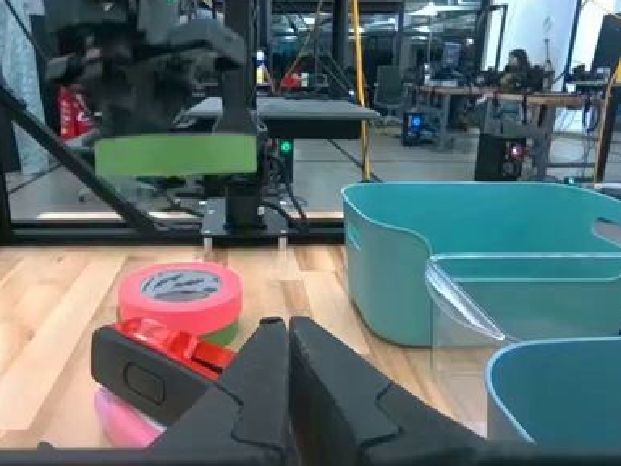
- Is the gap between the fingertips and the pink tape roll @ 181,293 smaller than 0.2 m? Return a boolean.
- false
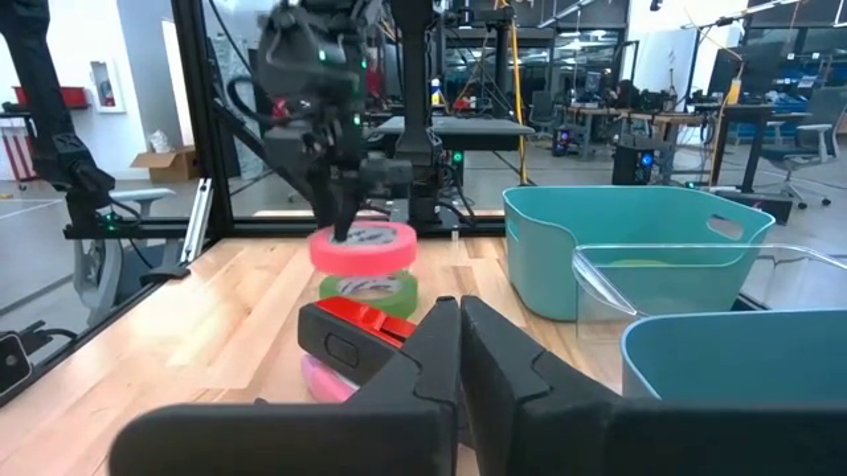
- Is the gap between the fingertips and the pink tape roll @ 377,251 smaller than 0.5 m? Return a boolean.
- true
